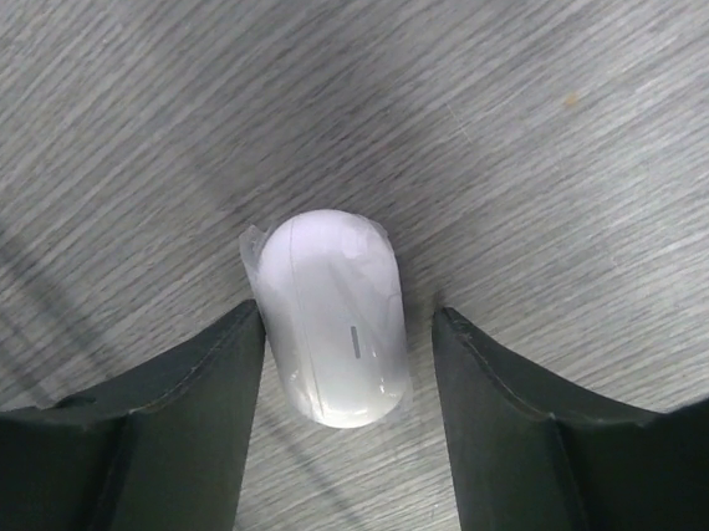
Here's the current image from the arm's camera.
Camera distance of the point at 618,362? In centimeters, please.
15 centimeters.

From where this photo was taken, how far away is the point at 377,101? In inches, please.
5 inches.

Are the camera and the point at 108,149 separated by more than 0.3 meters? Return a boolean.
False

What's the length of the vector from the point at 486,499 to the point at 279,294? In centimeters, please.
7 centimeters.

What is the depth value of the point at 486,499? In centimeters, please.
9 centimeters.

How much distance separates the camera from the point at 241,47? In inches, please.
5 inches.

